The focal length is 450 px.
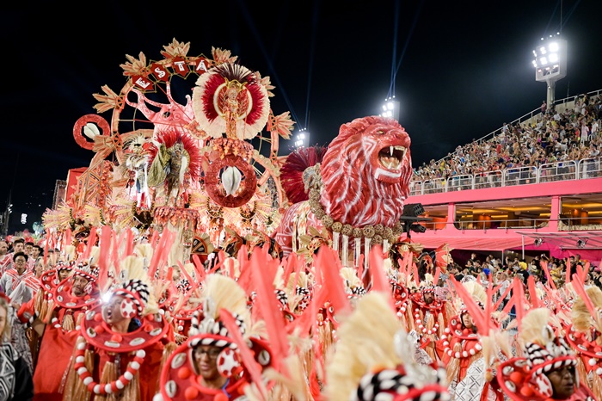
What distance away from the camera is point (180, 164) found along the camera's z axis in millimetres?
7762

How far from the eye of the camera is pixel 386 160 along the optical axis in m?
5.23

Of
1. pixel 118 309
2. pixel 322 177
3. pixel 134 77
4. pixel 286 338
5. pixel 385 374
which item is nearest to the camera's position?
pixel 385 374

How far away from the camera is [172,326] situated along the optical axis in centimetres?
331

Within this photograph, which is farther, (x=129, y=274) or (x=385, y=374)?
(x=129, y=274)

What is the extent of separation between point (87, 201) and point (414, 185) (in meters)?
12.5

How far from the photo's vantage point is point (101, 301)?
270 cm

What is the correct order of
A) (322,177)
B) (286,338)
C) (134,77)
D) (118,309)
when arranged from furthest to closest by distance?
(134,77)
(322,177)
(118,309)
(286,338)

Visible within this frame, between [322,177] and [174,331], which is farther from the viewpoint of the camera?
[322,177]

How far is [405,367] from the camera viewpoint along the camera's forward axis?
3.95ft

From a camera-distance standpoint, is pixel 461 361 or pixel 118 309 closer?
pixel 118 309

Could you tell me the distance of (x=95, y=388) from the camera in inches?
94.7

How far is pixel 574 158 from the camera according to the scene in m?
13.4

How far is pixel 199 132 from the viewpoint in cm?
1036

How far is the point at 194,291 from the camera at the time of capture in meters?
3.22

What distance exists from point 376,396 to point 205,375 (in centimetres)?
94

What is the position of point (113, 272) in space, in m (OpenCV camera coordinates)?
(-1.39, 0.53, 3.36)

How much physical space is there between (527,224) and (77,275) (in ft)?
51.5

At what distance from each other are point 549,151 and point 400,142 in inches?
482

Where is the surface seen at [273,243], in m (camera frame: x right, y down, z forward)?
(-0.46, 0.73, 7.75)

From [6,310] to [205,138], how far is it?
8.13m

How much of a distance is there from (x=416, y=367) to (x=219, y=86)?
23.3 ft

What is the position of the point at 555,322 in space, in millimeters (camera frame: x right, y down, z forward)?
(1528, 732, 2725)
